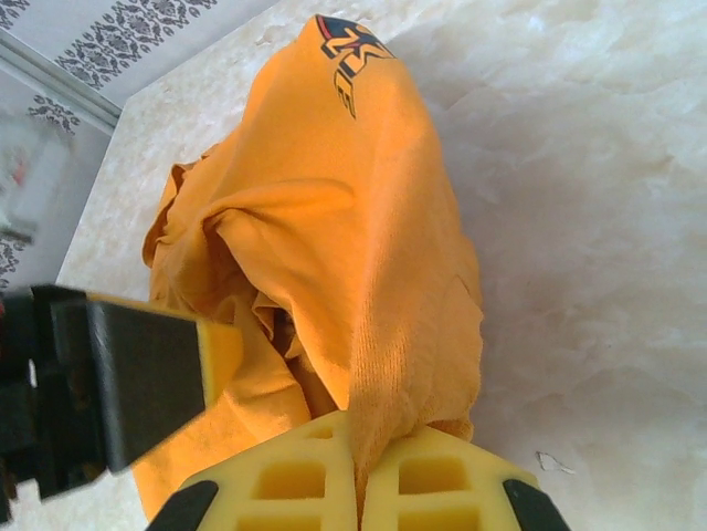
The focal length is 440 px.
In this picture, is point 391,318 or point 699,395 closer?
point 391,318

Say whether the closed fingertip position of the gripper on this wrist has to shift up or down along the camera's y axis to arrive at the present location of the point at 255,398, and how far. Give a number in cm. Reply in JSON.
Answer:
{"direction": "down", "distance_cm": 2.6}

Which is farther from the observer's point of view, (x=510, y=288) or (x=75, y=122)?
(x=75, y=122)

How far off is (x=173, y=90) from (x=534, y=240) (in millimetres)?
585

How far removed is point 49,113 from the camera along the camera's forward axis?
2.317ft

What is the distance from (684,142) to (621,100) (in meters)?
0.043

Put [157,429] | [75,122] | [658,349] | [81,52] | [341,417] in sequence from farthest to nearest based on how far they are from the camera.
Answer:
[75,122] → [81,52] → [658,349] → [157,429] → [341,417]

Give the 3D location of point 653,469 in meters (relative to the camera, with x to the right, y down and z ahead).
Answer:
(0.120, 0.080, 0.172)

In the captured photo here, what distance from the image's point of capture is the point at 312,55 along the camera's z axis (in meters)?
0.230

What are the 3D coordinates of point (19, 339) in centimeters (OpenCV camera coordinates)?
(-11.2, 2.3, 14.4)

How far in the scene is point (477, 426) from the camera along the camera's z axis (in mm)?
217

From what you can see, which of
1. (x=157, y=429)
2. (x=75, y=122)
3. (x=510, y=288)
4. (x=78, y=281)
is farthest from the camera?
(x=75, y=122)

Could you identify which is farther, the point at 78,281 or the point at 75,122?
the point at 75,122

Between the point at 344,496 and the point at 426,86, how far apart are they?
1.056ft

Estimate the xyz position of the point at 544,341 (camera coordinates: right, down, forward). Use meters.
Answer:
(0.094, 0.035, 0.214)

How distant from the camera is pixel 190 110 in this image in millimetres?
566

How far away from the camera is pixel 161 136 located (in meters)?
0.591

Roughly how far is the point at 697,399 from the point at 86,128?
88.8 centimetres

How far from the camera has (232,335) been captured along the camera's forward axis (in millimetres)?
191

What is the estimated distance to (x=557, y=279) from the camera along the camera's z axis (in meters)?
0.221

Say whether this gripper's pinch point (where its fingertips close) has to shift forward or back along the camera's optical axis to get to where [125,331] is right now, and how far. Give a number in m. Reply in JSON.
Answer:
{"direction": "forward", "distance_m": 0.054}

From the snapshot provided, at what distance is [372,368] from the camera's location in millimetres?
82

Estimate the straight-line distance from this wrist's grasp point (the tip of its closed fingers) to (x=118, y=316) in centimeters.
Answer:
9.8

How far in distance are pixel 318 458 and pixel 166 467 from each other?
7.99 inches

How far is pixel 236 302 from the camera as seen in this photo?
0.234m

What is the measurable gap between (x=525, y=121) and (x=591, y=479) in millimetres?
199

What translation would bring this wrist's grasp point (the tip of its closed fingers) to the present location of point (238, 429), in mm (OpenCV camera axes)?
(-59, 45, 124)
